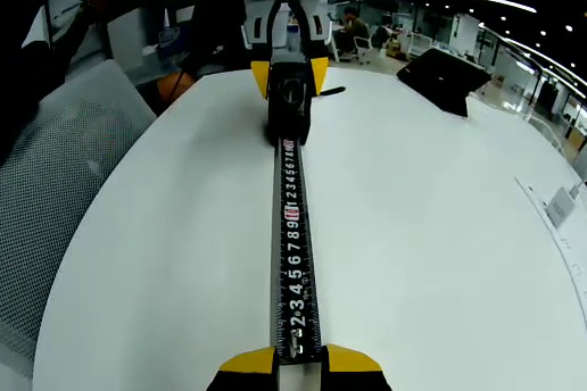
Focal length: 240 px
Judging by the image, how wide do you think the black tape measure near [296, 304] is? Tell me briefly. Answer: Just about 2.5 centimeters.
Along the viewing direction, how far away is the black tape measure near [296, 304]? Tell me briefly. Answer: That's 13.4 centimeters.
